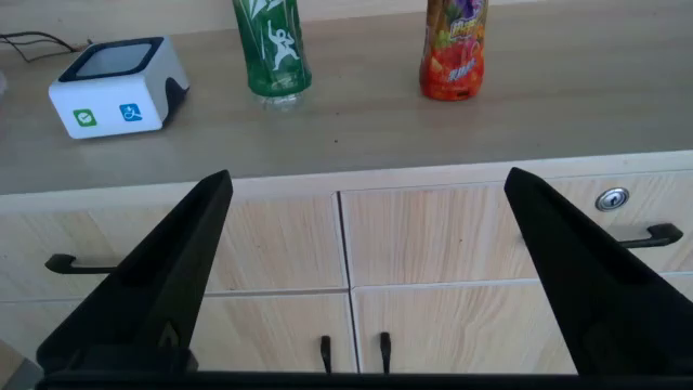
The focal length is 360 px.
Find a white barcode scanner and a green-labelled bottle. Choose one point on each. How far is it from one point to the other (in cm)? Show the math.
White barcode scanner: pixel (117, 88), depth ≈ 27.8 cm
Green-labelled bottle: pixel (272, 46), depth ≈ 27.9 cm
Gap across the image ≈ 12.7 cm
Depth gap = 27.9 − 27.8 = 0.1 cm
Straight-line distance = √(gap across the image² + depth gap²) = √(12.7² + 0.1²) = 12.7 cm
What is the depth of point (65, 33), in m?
0.64
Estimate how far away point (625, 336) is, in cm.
7.0
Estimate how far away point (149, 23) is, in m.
0.62
